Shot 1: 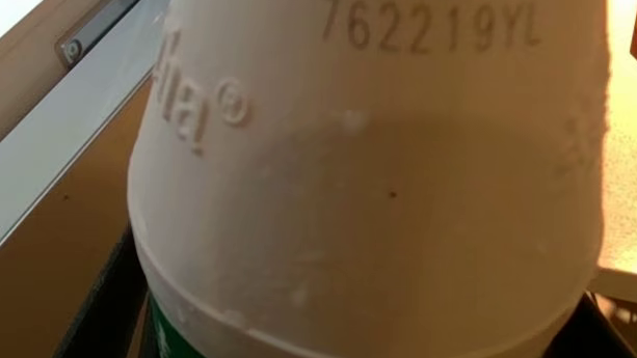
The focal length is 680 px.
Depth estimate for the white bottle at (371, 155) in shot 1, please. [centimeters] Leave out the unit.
6.1
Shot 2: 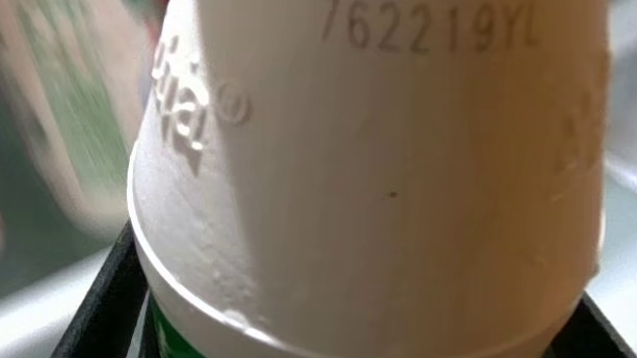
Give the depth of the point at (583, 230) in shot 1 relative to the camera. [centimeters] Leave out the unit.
7.3
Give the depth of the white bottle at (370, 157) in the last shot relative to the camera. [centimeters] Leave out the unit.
5.6
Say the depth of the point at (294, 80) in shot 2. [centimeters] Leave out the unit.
5.5
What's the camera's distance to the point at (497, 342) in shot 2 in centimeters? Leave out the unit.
6.7
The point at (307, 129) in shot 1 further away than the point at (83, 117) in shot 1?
no
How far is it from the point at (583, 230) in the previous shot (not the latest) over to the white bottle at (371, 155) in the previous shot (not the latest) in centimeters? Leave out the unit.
2.8
